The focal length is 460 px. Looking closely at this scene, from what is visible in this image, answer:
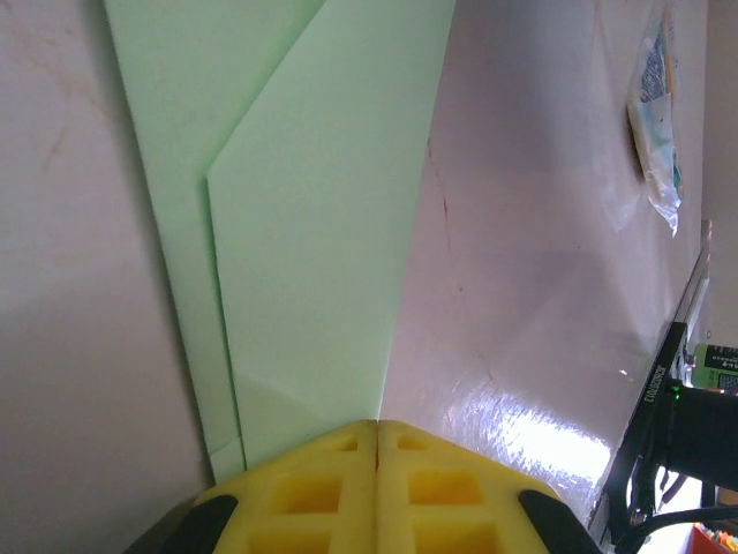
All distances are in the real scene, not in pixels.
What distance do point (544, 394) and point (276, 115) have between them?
0.498ft

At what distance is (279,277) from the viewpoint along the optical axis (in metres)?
0.08

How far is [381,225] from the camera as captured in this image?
9.8 centimetres

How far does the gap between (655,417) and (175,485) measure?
335 millimetres

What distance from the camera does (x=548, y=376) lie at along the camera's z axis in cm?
17.9

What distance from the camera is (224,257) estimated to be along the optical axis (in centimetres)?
7.1

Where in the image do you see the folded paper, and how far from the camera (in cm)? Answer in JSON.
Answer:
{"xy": [311, 254], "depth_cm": 8.4}

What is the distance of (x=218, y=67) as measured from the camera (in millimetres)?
68

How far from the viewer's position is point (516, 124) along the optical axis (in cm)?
14.2

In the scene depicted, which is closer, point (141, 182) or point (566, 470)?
point (141, 182)

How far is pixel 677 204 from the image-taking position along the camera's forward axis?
26.1 centimetres

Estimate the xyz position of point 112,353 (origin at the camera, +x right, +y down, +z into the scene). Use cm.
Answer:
(-3.4, 1.0, 6.0)

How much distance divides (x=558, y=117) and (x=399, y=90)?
9.4 cm

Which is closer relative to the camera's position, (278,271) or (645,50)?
(278,271)

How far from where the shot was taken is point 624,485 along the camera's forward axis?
0.884ft

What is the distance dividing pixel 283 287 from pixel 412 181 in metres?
0.04

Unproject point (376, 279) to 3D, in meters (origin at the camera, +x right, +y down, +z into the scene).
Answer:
(0.001, 0.001, 0.098)

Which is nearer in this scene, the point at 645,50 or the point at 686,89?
the point at 645,50
